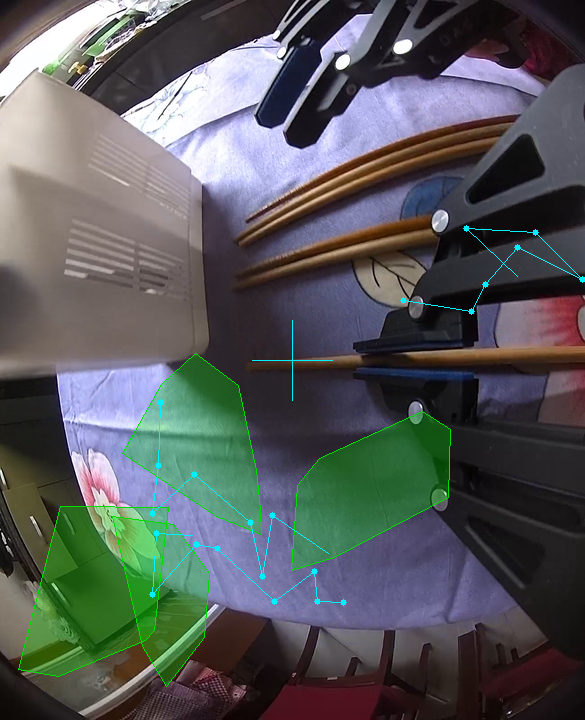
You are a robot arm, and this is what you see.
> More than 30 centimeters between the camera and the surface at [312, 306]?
Nope.
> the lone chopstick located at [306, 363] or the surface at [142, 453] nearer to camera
lone chopstick located at [306, 363]
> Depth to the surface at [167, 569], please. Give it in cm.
19.7
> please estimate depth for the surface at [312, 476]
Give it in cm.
14.4
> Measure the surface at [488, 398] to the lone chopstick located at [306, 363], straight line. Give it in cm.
9.6
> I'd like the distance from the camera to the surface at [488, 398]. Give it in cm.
11.2
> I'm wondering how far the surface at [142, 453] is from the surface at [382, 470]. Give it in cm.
17.9
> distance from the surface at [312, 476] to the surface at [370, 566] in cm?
7.4
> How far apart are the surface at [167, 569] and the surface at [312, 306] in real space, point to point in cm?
27.8
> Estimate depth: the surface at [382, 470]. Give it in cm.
13.1
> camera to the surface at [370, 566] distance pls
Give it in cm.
13.2
